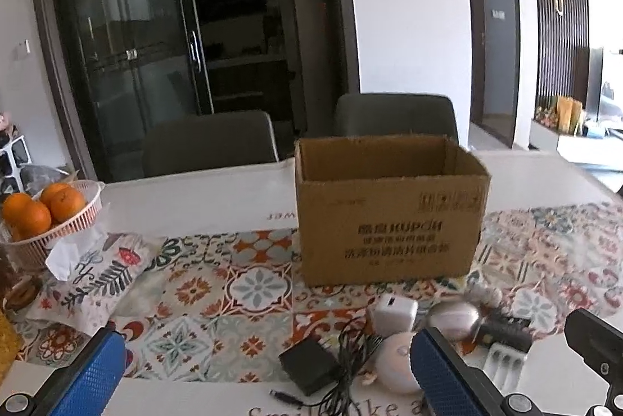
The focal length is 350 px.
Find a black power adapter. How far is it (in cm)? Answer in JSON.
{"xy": [310, 363], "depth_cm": 32.5}
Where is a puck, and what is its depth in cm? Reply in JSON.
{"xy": [396, 365], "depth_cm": 30.2}
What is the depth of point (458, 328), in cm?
33.2
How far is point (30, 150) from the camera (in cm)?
168.4
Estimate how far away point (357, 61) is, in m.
1.415
